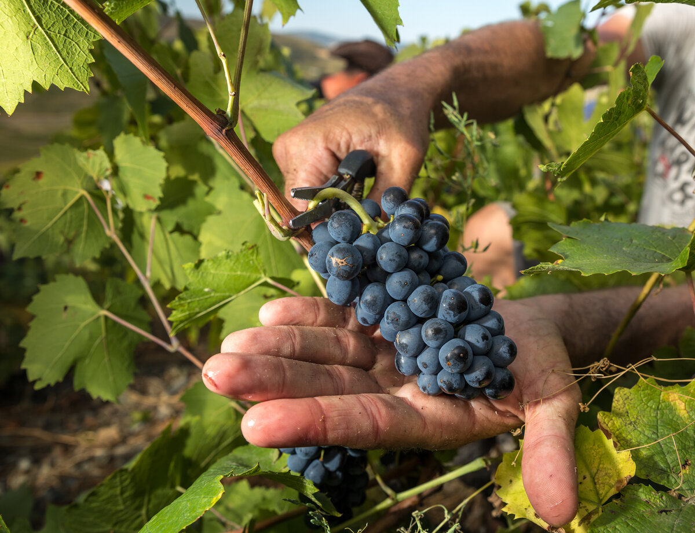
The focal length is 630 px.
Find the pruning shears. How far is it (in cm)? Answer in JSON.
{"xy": [338, 180], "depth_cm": 35.6}
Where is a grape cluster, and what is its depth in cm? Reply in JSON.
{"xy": [417, 297], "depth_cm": 29.3}
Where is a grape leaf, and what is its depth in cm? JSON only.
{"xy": [83, 336], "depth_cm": 47.9}
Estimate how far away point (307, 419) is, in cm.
27.4
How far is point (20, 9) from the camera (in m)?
0.304
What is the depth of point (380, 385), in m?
0.336
